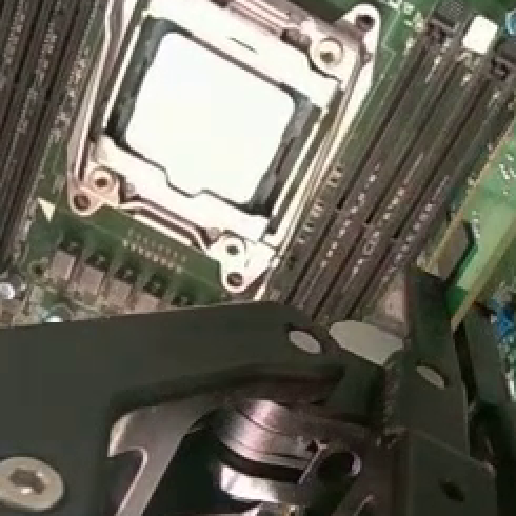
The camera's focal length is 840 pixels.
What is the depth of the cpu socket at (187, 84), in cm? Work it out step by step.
True size: about 7.6 cm
Endpoints: (104, 41), (332, 160)
Size in pixels = sqrt((332 - 104)^2 + (160 - 41)^2) = 257 px
Distance from the camera = focal length * true size / size in pixels = 840 * 7.6 / 257 = 24.8 cm
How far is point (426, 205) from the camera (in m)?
0.27
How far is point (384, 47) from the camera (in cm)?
24.5
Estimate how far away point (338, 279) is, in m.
0.28
